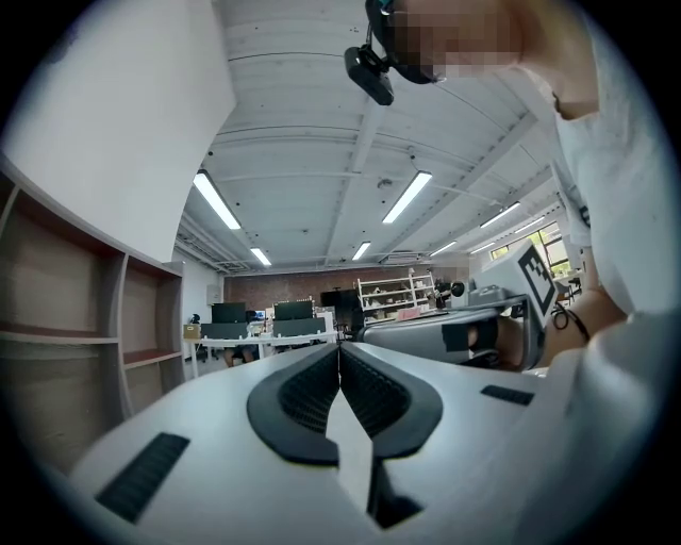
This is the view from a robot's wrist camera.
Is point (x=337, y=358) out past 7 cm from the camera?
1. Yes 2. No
1
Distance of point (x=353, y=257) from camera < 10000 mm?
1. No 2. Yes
2
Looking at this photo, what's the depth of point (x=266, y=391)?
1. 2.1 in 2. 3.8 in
1
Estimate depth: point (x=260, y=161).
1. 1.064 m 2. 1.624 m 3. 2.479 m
2
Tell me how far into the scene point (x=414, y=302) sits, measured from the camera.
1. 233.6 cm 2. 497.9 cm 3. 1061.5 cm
2
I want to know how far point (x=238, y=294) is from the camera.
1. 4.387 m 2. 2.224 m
1
